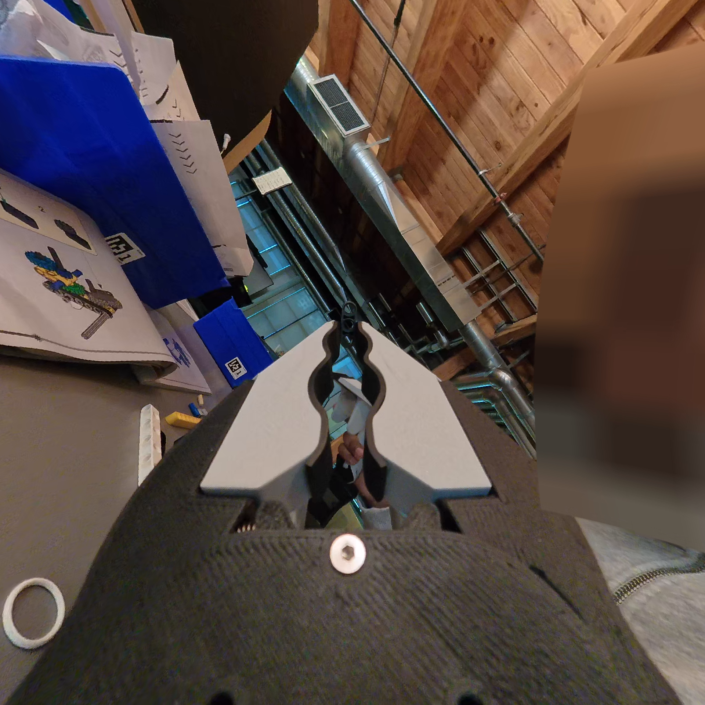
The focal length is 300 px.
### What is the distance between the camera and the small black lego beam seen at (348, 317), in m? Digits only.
0.144

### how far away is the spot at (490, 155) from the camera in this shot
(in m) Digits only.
2.702

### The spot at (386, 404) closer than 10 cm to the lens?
yes

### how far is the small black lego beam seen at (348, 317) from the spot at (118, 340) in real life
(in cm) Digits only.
14.6

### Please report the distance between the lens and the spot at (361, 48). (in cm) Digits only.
326.8

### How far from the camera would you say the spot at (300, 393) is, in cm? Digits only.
9.0

